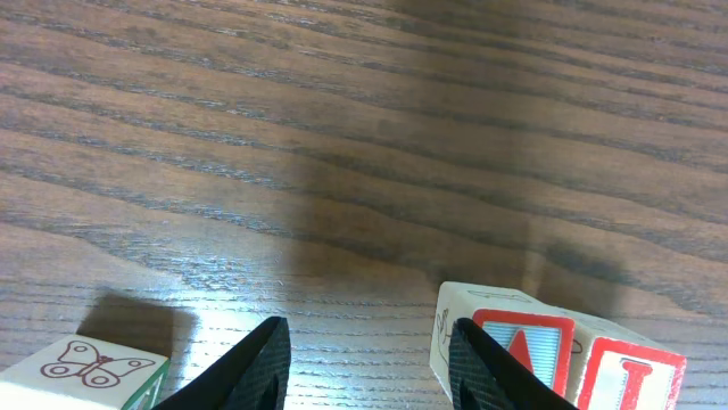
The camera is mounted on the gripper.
Let me know the depth of the point at 387,254. Roughly is fine.
12 centimetres
Calculate the distance from the point at 334,393 to the point at 255,362. Roughly is fine.
6 centimetres
How much extra distance from the camera does the point at 518,109 have compared with the point at 255,362? Roughly is fine.
6 centimetres
distance from camera to the point at 372,30? Roughly is fine.
12 centimetres
Is the point at 683,331 at a shallower depth than the point at 201,26? Return a boolean.
false
Camera-to-point at 334,393 range? Roughly is fine.
12 centimetres
